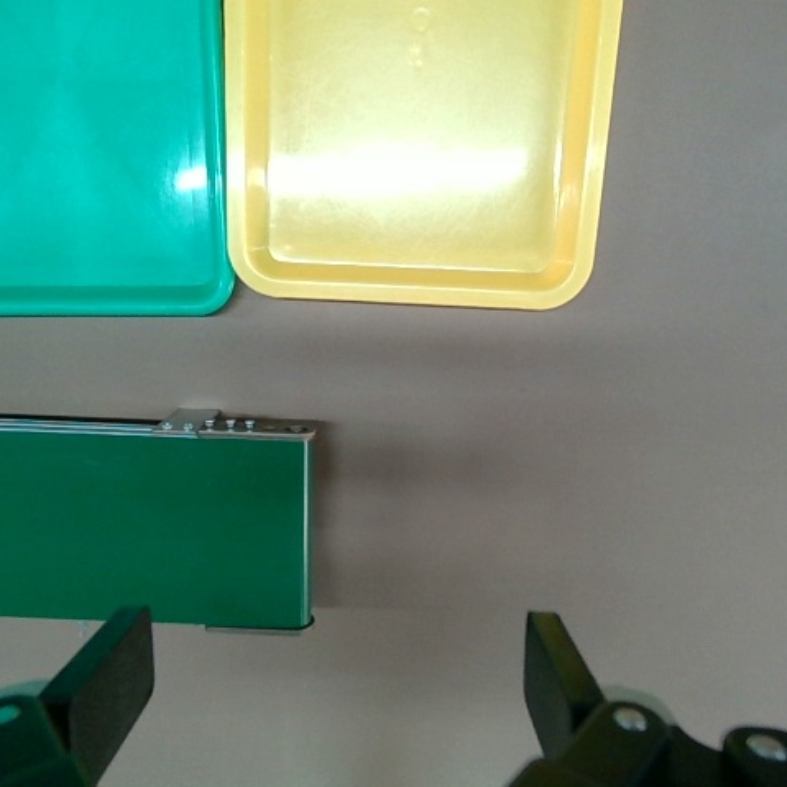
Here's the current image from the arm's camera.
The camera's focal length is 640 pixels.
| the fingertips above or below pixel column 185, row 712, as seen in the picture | above |
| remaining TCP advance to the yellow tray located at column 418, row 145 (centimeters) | 32.8 |
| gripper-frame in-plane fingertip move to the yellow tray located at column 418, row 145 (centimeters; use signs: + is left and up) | [-3.7, 20.7] |
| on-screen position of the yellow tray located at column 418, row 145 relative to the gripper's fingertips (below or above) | above |
